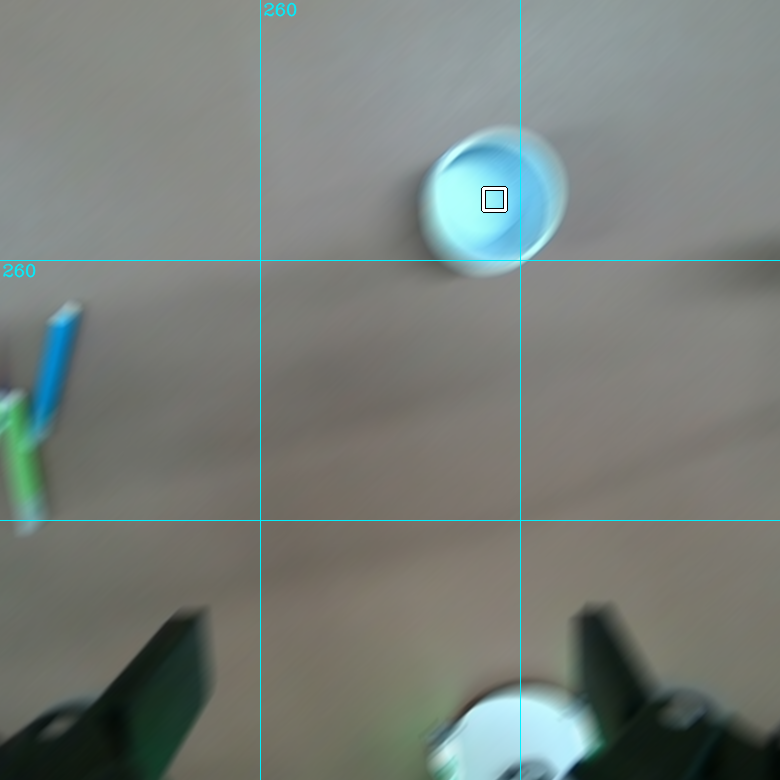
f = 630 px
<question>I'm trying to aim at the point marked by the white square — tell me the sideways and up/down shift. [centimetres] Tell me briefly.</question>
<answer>The offset is 6.5 cm to the right and 17.6 cm up.</answer>
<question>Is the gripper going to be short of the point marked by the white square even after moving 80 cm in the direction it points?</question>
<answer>No</answer>
